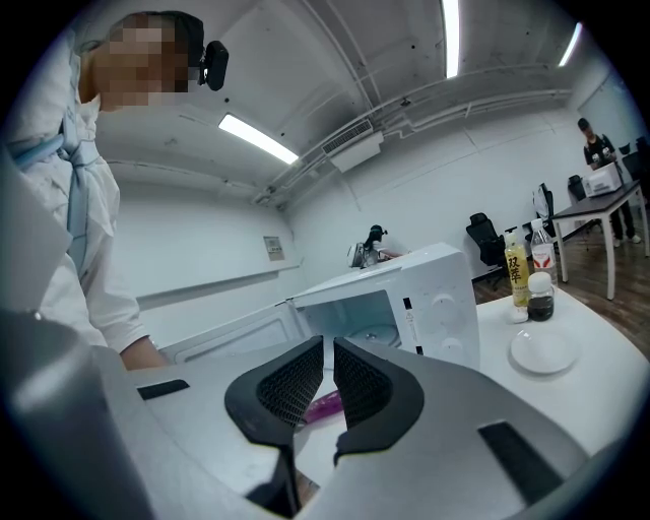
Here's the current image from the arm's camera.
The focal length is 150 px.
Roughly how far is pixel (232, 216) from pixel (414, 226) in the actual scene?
3.111 m
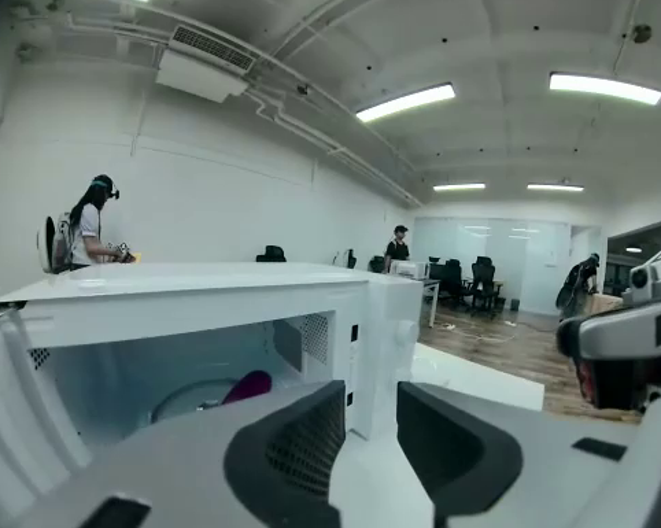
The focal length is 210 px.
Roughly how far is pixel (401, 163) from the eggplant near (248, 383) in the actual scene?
5.244 m
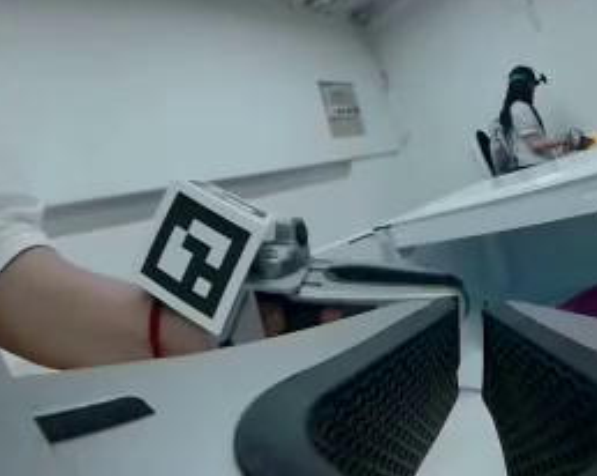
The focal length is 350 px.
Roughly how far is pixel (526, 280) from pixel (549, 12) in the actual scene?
2.553 m
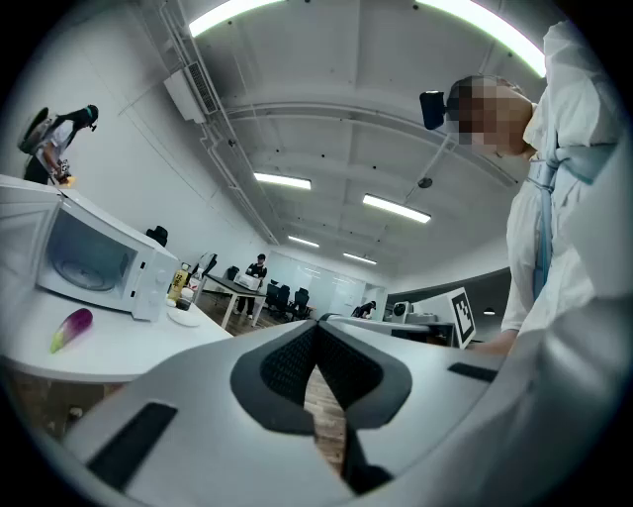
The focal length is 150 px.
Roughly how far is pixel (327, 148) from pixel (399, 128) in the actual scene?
1.309 m
